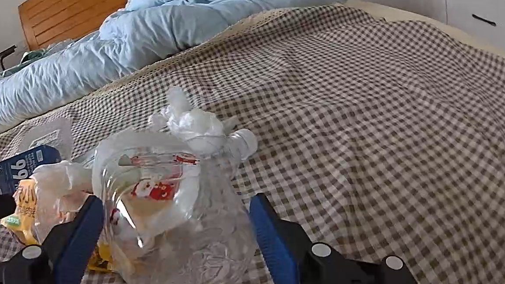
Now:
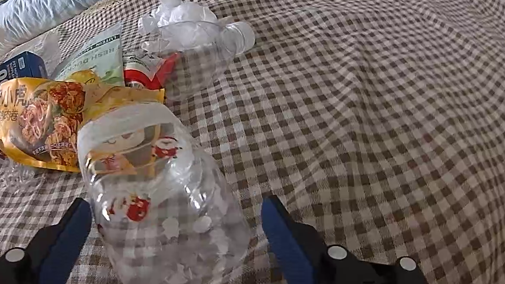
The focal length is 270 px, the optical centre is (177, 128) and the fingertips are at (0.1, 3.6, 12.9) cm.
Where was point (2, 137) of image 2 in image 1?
[23, 229]
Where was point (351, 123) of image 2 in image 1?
[340, 229]
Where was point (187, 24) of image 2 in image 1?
[196, 132]
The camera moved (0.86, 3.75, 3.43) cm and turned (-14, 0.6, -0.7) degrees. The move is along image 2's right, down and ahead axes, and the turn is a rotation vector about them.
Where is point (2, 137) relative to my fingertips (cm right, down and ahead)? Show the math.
Match in image 1: (23, 229)
Lens distortion: too large to triangulate
Estimated depth ≈ 22.6 cm
Right of the camera ≈ -17.3 cm
Down from the camera ≈ 0.8 cm
Offset = (right, down, depth) - fingertips = (-17.3, 0.8, 22.6) - (0.1, 3.6, 12.9) = (-17.4, -2.8, 9.7) cm
Between the fingers? no
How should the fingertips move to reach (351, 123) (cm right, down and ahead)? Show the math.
Match in image 1: (340, 229)
Lens distortion: too large to triangulate
Estimated depth ≈ 14.5 cm
Right of the camera ≈ 11.0 cm
Down from the camera ≈ -0.3 cm
Offset = (right, down, depth) - fingertips = (11.0, -0.3, 14.5) - (0.1, 3.6, 12.9) = (10.9, -3.9, 1.6) cm
Between the fingers? no
